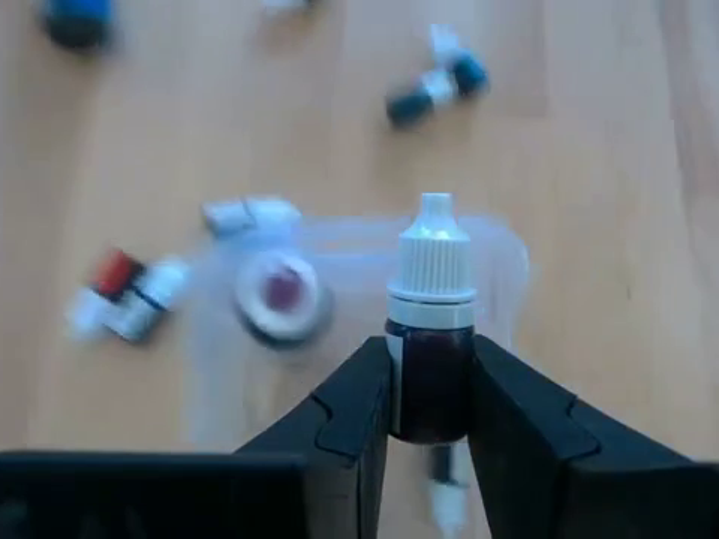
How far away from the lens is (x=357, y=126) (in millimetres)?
301

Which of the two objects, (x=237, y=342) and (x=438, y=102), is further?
(x=438, y=102)

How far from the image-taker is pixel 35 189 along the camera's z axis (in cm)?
26.1

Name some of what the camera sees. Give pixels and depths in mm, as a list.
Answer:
- dark white-capped dropper bottle [430, 321]: 94 mm

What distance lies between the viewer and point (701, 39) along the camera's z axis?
1.200 ft

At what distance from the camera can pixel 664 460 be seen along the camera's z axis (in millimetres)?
56

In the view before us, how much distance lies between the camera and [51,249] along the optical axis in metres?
0.255

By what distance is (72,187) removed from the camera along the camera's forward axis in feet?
0.868

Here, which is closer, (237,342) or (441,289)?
(441,289)

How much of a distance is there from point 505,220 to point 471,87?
0.087 metres

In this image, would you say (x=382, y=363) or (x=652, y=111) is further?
(x=652, y=111)

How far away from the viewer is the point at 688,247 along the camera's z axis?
1.044 feet

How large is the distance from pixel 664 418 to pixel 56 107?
39.8 cm

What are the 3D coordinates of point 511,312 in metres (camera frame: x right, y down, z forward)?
(0.091, 0.025, 0.287)

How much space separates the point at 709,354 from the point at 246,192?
11.97 inches

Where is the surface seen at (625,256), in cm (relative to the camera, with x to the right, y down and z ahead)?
(17.2, -0.8, 30.9)

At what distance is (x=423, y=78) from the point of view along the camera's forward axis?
31.6 cm

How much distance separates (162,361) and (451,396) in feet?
0.652
